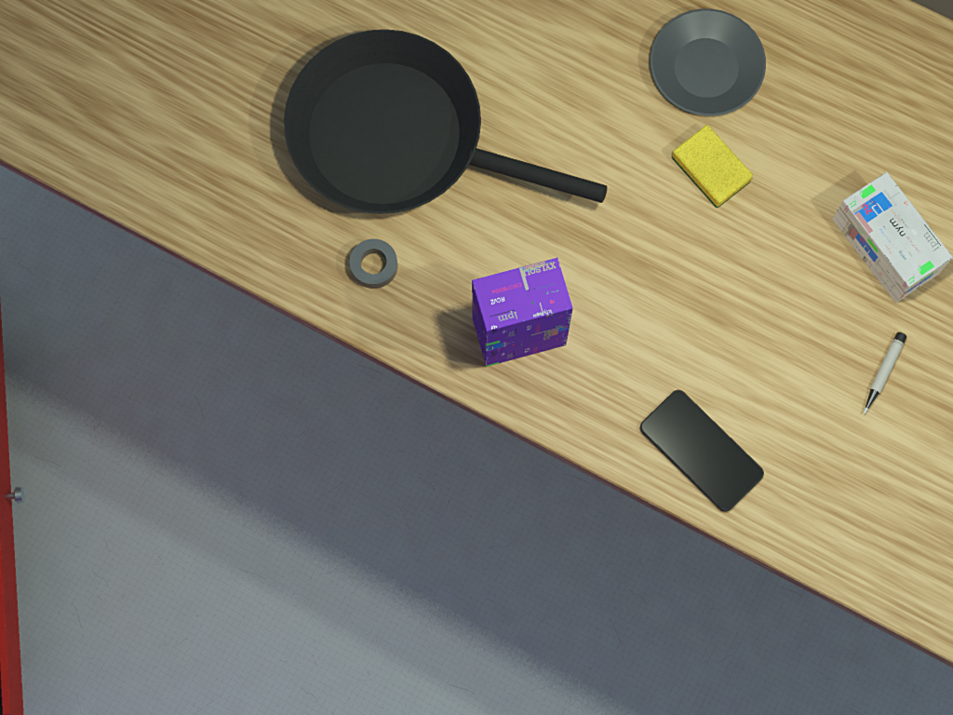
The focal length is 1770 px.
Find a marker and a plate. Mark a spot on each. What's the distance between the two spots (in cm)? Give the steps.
Marker: pixel (885, 368), depth ≈ 210.8 cm
Plate: pixel (708, 61), depth ≈ 221.6 cm
Gap in the image plane ≈ 42.9 cm
Depth gap = 221.6 − 210.8 = 10.8 cm
Total distance = √(gap in the image plane² + depth gap²) = √(42.9² + 10.8²) = 44.2 cm
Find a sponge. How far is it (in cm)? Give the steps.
Location: (712, 166)
Opposite edges: (687, 139), (736, 193)
Apparent size = √((736 − 687)² + (193 − 139)²) = 73 px
Real size ≈ 9.0 cm
Distance from the camera = focal length × real size ÷ apparent size = 1770 × 9.0 ÷ 73 = 218.2 cm
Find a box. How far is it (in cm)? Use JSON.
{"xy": [521, 311], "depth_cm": 197.1}
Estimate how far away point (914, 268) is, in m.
2.080
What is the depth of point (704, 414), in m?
2.100
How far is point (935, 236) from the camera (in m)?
2.090
